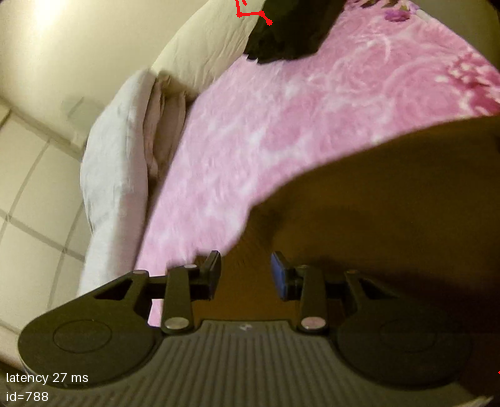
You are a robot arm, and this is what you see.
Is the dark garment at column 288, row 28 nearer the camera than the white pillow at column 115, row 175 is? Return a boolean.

true

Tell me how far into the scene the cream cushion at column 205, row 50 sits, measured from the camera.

28.5 in

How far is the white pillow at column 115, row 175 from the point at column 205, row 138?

12.2 in

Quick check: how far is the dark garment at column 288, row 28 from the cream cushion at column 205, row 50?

19.0 in

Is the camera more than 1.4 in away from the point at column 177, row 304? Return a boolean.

true

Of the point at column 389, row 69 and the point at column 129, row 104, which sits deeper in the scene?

the point at column 129, row 104

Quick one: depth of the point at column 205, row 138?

23.4 in

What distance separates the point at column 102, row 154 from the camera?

28.6 in

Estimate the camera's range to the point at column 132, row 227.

23.6 in

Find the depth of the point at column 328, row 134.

10.1 in

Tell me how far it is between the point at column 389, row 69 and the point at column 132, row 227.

26.6 in

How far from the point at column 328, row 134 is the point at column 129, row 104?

27.4 in

